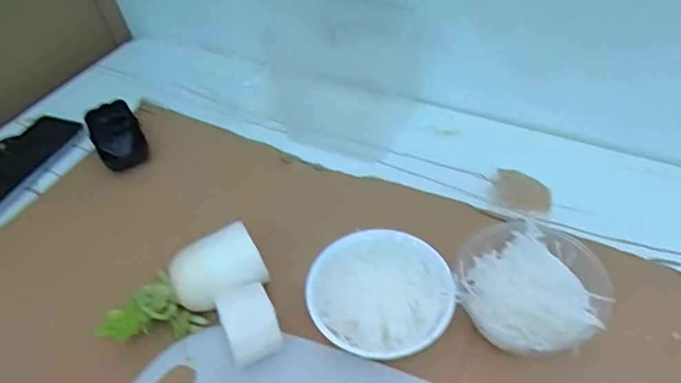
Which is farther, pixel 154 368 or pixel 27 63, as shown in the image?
pixel 27 63

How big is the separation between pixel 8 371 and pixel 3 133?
0.354 m

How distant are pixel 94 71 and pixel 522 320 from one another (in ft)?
2.146

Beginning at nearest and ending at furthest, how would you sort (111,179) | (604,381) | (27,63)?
(604,381), (111,179), (27,63)

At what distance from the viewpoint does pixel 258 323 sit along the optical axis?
40.0cm

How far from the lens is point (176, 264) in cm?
44.6

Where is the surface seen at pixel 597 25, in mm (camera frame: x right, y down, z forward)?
(282, -183, 579)

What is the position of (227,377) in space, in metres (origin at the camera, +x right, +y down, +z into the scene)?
(-0.087, 0.143, 0.405)

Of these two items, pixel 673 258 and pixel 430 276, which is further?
pixel 673 258

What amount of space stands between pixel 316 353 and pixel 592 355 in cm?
21.6

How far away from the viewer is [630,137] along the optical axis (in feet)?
1.929

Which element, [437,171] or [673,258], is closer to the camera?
[673,258]

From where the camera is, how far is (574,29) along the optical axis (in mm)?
588

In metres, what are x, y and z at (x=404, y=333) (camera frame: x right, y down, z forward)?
(0.047, 0.105, 0.388)

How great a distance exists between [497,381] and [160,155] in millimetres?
418

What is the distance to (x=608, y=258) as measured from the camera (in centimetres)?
47.1

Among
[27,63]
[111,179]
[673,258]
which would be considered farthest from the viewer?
[27,63]

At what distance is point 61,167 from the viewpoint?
61.8 cm

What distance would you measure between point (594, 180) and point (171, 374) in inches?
18.89

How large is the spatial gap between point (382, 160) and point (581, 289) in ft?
0.876

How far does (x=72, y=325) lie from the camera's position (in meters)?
0.488

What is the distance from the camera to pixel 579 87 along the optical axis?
0.598 meters

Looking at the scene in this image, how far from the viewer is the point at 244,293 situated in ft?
1.358
